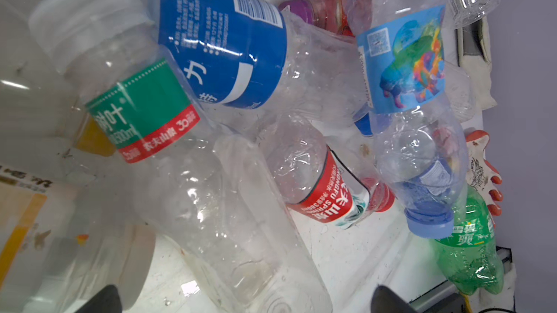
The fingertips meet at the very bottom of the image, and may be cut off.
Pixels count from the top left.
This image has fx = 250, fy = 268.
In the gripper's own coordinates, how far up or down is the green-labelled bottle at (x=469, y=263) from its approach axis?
down: 15.2 cm
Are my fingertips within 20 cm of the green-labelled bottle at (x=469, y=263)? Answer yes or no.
no
